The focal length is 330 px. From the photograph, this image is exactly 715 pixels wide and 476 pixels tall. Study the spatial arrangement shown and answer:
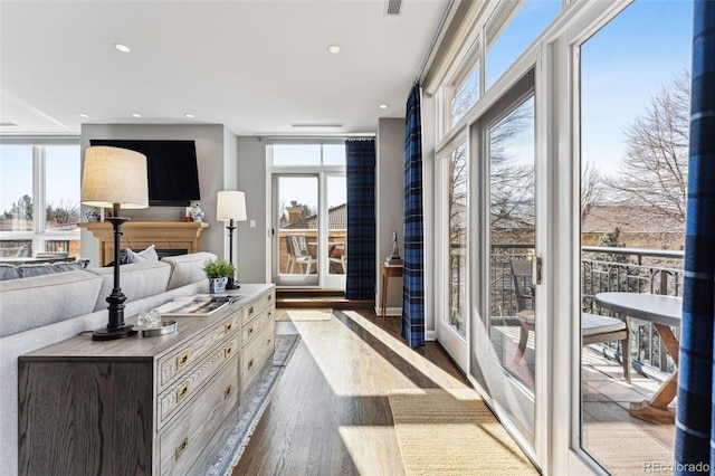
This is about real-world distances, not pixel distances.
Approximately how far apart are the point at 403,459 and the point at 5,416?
1.59 m

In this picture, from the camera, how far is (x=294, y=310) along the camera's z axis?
498cm

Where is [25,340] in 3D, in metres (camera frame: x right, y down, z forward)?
(-1.18, 0.36, 1.19)

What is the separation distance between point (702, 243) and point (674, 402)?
2.14 ft

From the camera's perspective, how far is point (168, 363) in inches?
49.7

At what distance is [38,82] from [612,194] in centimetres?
524

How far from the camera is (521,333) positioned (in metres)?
1.84

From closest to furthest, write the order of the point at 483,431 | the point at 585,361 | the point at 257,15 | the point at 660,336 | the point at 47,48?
the point at 660,336
the point at 585,361
the point at 483,431
the point at 257,15
the point at 47,48

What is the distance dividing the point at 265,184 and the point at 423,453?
462 centimetres

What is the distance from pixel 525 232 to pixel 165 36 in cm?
313

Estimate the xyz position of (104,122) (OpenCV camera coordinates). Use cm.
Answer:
(-370, -169, 489)

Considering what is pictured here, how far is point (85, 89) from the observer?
150 inches

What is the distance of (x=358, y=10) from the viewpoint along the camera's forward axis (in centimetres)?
243

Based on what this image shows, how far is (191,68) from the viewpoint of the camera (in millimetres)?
3299

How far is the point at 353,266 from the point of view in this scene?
208 inches

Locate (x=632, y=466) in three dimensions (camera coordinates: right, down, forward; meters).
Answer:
(0.97, 0.80, 1.18)

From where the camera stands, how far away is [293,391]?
2.40m

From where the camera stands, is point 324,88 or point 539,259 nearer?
point 539,259

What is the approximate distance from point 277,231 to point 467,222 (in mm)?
3802

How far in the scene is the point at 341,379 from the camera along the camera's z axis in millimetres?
2600

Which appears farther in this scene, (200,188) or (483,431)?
(200,188)

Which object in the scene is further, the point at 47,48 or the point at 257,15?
the point at 47,48

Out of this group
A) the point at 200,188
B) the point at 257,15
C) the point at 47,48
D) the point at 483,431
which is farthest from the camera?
the point at 200,188
